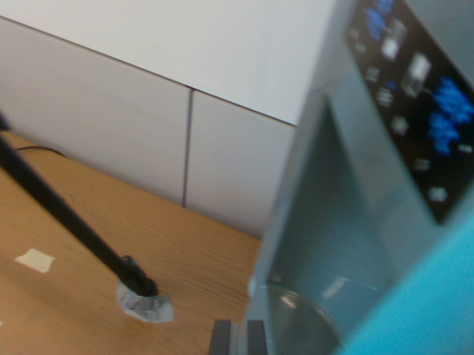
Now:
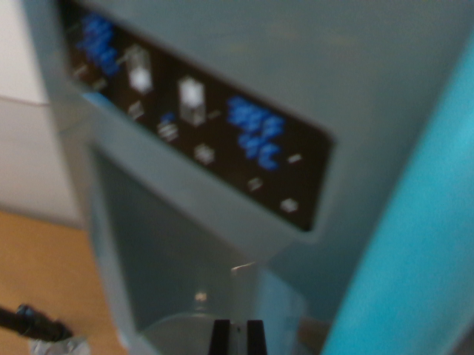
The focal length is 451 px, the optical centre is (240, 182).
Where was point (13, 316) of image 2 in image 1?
[121, 263]
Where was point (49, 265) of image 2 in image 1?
[139, 228]
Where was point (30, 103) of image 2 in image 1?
[159, 75]
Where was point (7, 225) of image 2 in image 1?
[102, 185]
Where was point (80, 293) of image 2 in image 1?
[165, 258]
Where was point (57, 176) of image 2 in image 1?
[160, 147]
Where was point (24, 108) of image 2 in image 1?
[152, 79]
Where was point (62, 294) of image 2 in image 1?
[150, 256]
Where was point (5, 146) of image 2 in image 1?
[120, 112]
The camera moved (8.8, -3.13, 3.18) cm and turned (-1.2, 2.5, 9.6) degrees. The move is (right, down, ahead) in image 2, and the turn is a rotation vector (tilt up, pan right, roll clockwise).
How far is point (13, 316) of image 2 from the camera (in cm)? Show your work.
Same point in image 1: (121, 263)
Lens distortion: small
Corrected for the turn = (121, 263) rotated by (1.2, -2.5, -9.6) degrees = (115, 275)
Disparity in x = 115 − 13 = 102 px
Pixels from centre = 115 − 240 = -125 px
Depth = (focal length × move right − pixels from centre × move ahead) / disparity = (451 × 8.8 − (-125) × 3.18) / 102 = (3968.8 − (-397.5)) / 102 = 4366.3 / 102 = 42.8 cm
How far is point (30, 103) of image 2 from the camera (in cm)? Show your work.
Same point in image 1: (159, 75)
Lens distortion: small
Corrected for the turn = (159, 75) rotated by (1.2, -2.5, -9.6) degrees = (120, 81)
Disparity in x = 120 − 30 = 90 px
Pixels from centre = 120 − 240 = -120 px
Depth = (focal length × move right − pixels from centre × move ahead) / disparity = (451 × 8.8 − (-120) × 3.18) / 90 = (3968.8 − (-381.6)) / 90 = 4350.4 / 90 = 48.3 cm
